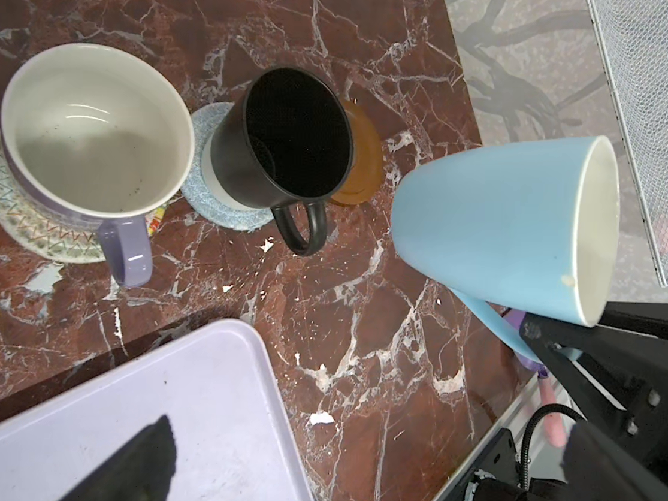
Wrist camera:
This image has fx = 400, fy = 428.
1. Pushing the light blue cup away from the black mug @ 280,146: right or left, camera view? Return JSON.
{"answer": "right"}
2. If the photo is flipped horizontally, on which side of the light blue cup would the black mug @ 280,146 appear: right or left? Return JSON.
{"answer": "right"}
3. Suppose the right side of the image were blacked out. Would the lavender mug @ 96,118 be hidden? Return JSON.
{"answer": "no"}
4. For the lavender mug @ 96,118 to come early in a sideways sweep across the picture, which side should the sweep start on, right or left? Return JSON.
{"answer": "left"}
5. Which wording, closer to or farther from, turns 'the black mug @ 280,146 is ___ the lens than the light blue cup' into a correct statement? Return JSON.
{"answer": "farther from"}
